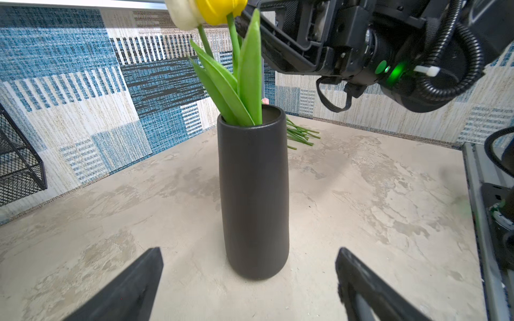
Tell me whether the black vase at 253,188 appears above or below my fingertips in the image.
above
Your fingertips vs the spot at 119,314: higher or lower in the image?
higher
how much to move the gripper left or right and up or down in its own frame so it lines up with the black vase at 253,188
right by 0.8cm; down by 2.4cm
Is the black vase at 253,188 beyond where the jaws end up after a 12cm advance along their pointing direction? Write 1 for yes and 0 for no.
0
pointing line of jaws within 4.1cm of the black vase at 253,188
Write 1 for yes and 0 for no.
1
